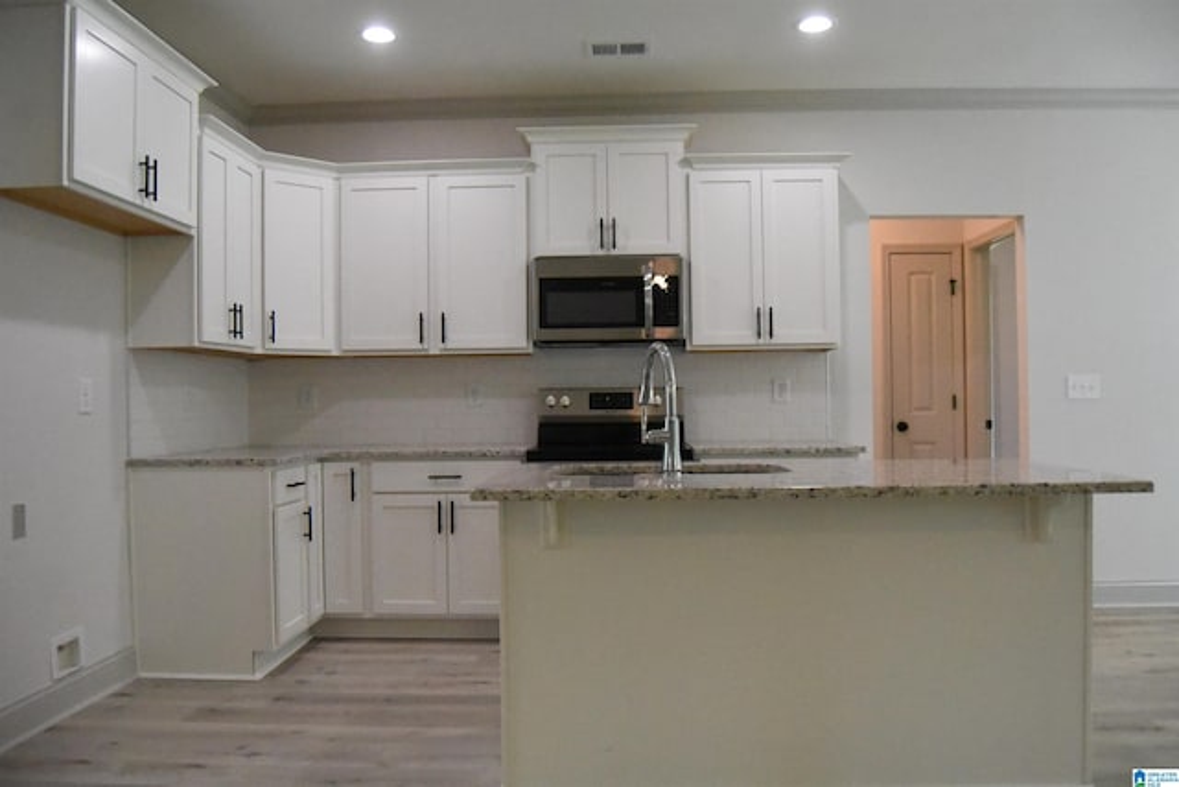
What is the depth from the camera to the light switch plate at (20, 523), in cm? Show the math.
Edge pixels: (19, 503), (19, 539)
Real span parallel to the image plane ~ 12.4 cm
Apparent span = 539 - 503 = 36 px
Focal length ~ 740 px
Distance = focal length * real span / apparent span = 740 * 12.4 / 36 = 254.9 cm
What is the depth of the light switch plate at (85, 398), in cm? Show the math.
Edge pixels: (86, 377), (86, 414)
Real span parallel to the image plane ~ 14.2 cm
Apparent span = 414 - 377 = 37 px
Distance = focal length * real span / apparent span = 740 * 14.2 / 37 = 284.0 cm
